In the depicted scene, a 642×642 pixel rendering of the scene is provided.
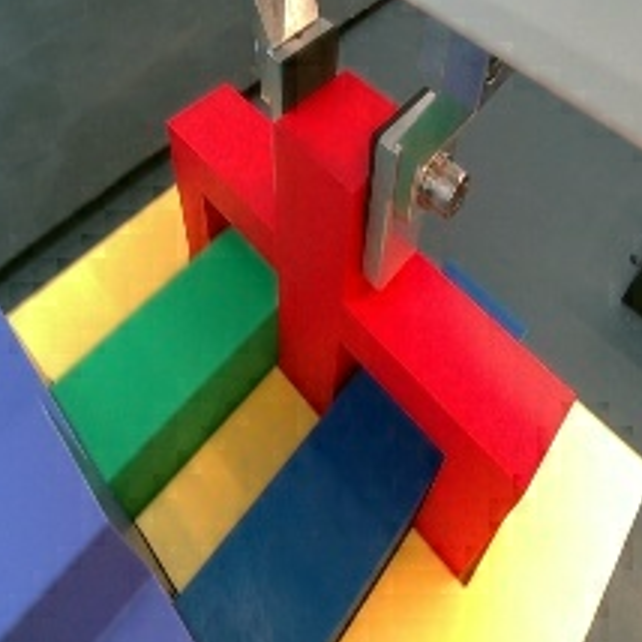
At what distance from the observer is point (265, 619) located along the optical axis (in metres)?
0.13

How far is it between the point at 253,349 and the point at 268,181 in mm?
48

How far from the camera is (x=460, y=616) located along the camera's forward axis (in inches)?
6.26

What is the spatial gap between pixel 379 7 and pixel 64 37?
0.919 ft

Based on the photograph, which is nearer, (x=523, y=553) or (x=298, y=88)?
(x=298, y=88)

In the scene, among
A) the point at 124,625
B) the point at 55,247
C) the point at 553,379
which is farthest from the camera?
the point at 55,247

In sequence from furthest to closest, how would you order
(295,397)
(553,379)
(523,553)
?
(295,397) → (523,553) → (553,379)

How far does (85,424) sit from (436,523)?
120mm

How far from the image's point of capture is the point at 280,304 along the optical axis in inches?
6.86

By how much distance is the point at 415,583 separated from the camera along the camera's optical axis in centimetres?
16.3

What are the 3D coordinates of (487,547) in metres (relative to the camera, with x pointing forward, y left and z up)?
(0.155, -0.054, -0.056)

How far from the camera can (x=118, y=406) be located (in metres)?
0.16

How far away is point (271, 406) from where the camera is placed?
0.623 ft

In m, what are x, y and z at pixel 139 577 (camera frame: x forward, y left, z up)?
(0.117, 0.045, -0.048)

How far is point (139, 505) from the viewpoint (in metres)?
0.17

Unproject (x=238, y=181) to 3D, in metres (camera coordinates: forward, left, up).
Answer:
(0.168, 0.030, 0.038)

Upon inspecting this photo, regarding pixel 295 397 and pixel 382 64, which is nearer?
pixel 295 397

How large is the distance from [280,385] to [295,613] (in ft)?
0.25

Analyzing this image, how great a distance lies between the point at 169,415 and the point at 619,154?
1.183ft

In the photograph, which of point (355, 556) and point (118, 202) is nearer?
point (355, 556)

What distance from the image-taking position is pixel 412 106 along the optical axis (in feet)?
0.37

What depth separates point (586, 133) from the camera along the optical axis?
36.5cm

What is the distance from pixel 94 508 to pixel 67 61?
10.53 inches
